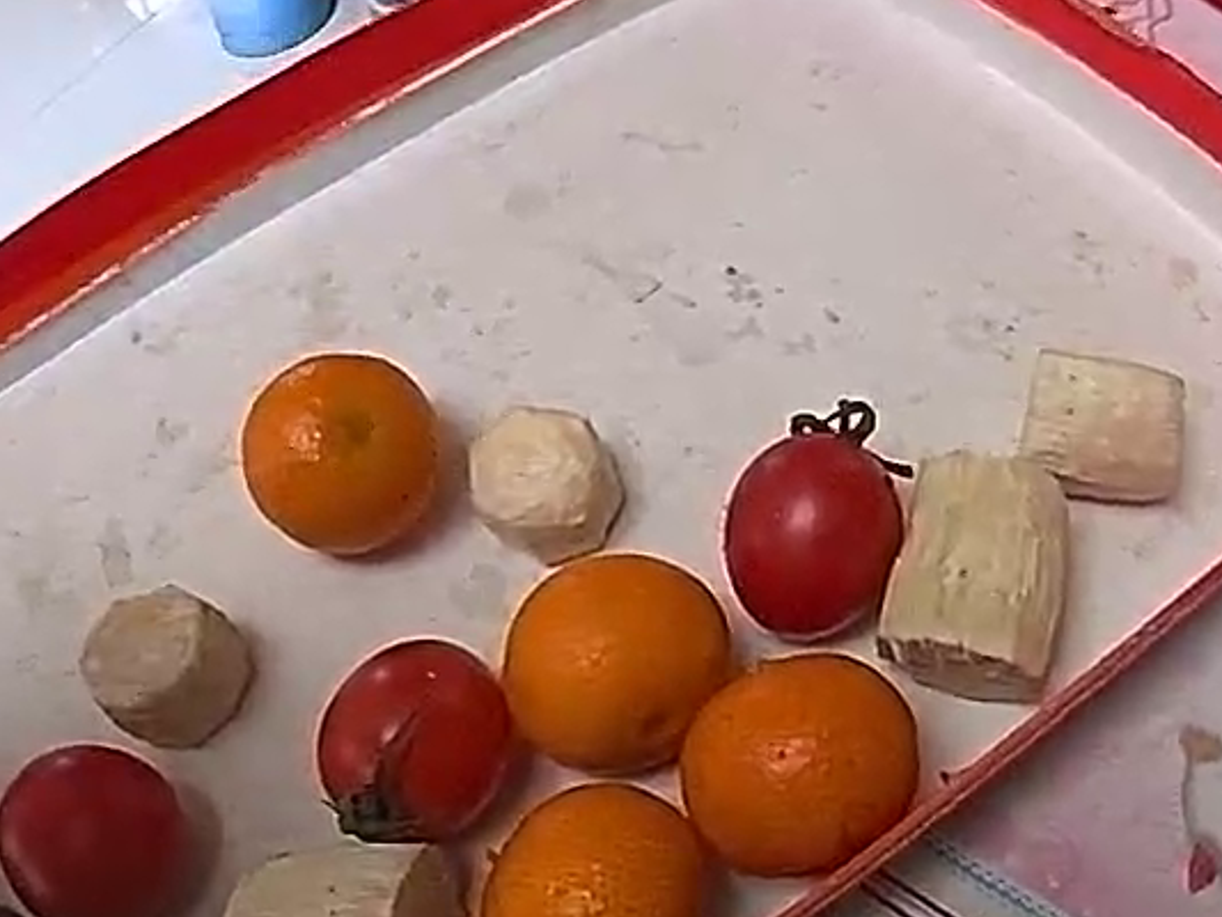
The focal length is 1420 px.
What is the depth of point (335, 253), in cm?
29.8
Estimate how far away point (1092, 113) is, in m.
0.282
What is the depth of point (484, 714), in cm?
21.7
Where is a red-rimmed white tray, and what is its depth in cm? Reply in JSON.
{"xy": [748, 147], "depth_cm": 29.5}
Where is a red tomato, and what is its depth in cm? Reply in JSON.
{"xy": [416, 748], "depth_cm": 21.2}
